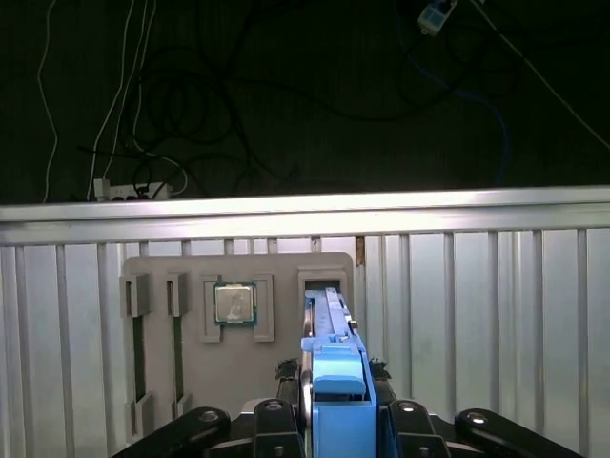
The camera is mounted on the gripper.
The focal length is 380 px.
How far from the camera would you say the spot at column 249, row 56 is? Round it. Answer: 115 cm
Would the disk near column 335, row 329 be farther from the viewpoint than the spot at column 49, row 343? Reply YES or NO. Answer: NO
Looking at this photo, is the spot at column 489, row 89 farther from the camera than the spot at column 526, row 233? Reply YES or NO. Answer: YES
Any idea how far the disk near column 335, row 329 is from the spot at column 249, row 56? Round it. Answer: 116 cm
